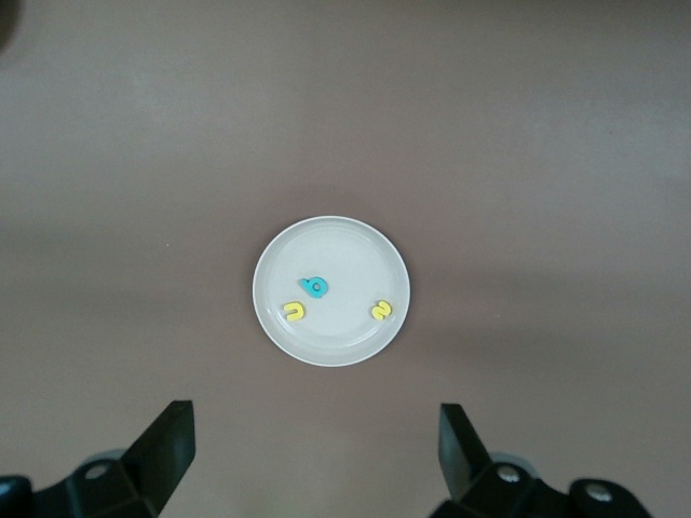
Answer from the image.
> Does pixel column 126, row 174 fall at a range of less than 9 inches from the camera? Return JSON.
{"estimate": false}
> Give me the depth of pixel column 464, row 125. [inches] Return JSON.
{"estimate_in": 19.9}
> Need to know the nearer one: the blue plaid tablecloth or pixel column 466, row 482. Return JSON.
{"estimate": null}
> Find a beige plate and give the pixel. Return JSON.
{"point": [336, 340]}
